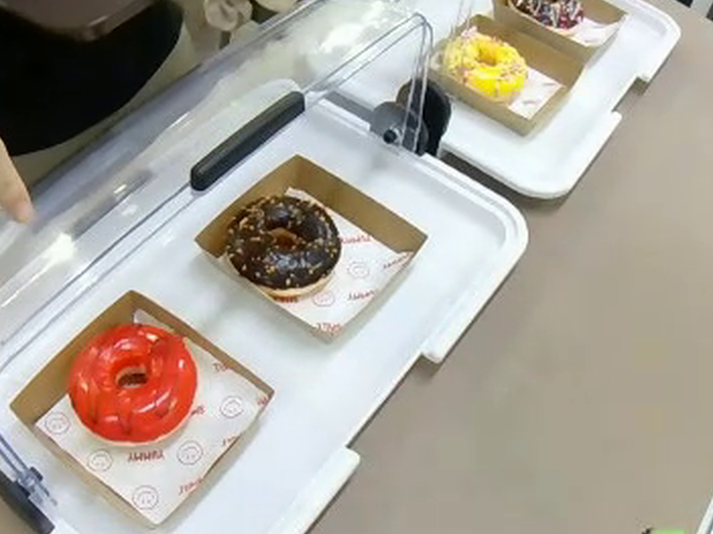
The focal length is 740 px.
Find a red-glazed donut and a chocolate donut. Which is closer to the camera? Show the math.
Red-glazed donut: pixel (133, 384), depth: about 49.7 cm
Chocolate donut: pixel (285, 246), depth: about 57.4 cm
Comparison: 49.7 < 57.4
Closer: red-glazed donut
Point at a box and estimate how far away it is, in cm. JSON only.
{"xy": [45, 390], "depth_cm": 49.3}
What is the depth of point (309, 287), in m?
0.568
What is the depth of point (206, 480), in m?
0.493
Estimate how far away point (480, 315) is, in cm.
60.1
